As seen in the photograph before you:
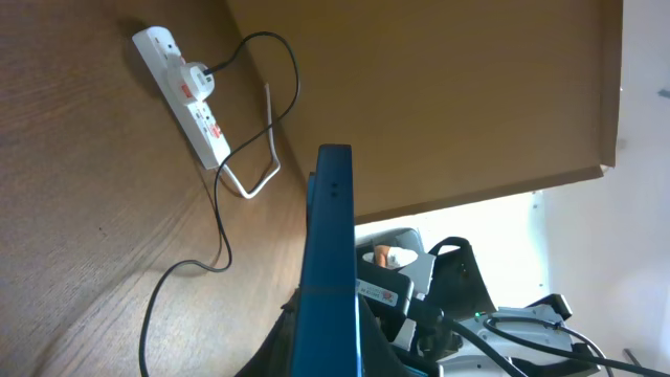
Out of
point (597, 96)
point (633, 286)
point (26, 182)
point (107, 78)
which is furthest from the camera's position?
point (633, 286)

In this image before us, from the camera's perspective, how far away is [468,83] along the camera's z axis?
0.793 m

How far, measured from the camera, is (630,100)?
7.626ft

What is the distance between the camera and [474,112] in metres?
0.823

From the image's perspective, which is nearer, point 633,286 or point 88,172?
point 88,172

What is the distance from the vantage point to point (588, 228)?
107.80 inches

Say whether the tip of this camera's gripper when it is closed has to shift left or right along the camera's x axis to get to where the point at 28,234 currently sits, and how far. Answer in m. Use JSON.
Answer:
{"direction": "left", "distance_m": 0.242}

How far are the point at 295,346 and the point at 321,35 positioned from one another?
0.819 meters

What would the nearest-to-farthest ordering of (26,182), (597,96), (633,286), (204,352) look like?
(26,182) < (204,352) < (597,96) < (633,286)

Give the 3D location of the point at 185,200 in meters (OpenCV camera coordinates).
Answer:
(-0.203, 0.015, 0.459)

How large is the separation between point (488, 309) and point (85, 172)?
384mm

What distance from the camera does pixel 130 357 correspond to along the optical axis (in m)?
0.320

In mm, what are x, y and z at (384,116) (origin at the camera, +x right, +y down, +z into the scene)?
(123, -183, 858)

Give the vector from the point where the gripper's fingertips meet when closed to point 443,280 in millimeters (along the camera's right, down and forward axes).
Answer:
(88, 39, 178)

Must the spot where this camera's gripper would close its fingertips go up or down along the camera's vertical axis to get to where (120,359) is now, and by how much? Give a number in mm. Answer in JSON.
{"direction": "down", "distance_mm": 124}

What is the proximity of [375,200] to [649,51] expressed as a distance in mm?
2453

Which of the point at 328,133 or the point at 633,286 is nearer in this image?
the point at 328,133

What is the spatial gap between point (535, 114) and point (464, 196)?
0.265 m

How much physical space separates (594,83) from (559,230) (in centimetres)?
247.6

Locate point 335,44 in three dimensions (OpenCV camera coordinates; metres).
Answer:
(-0.001, -0.337, 0.791)

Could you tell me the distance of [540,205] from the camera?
2.758 m

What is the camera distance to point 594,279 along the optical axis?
290.5 cm

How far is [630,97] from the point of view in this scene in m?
2.318

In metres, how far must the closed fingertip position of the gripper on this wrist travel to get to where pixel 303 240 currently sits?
0.757

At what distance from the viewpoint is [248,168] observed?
2.172 ft

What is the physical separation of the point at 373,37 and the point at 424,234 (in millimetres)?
2519

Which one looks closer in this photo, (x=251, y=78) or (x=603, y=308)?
(x=251, y=78)
